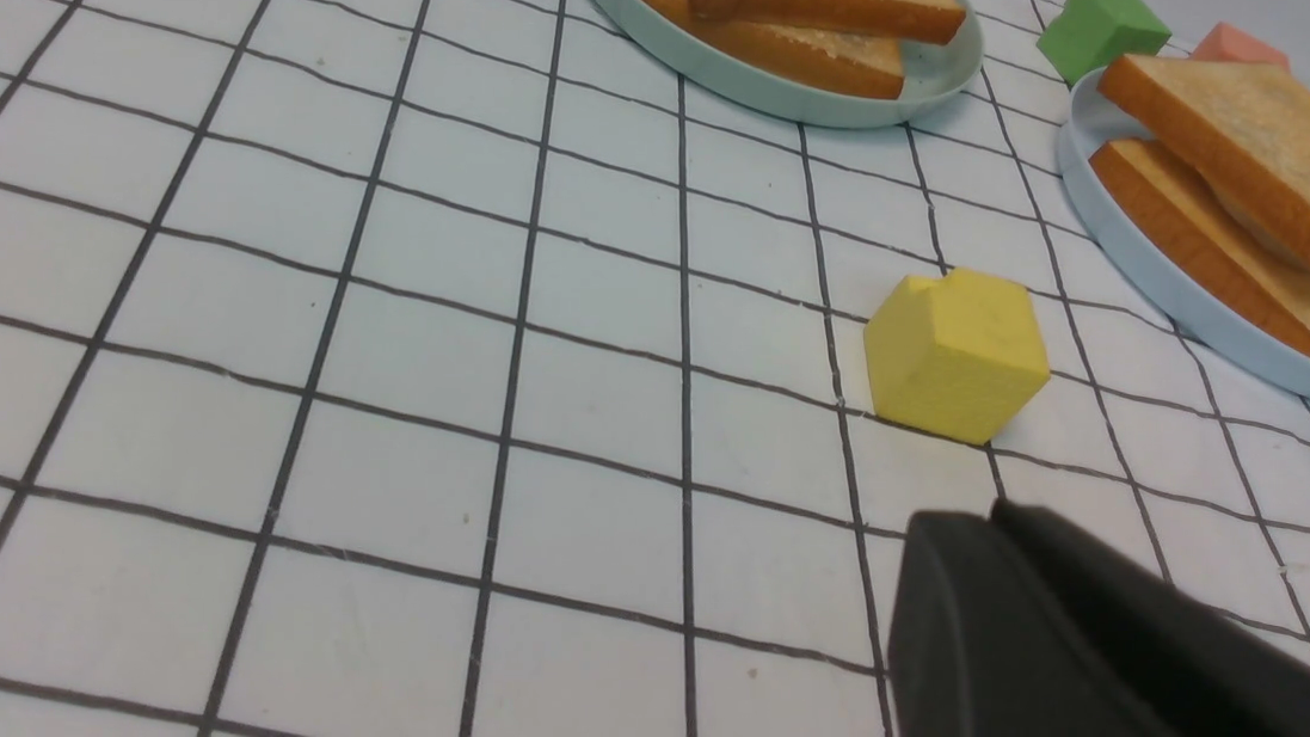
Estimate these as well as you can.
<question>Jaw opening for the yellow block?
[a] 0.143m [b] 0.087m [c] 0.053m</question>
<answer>[c]</answer>
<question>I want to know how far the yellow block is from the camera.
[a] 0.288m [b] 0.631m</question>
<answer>[a]</answer>
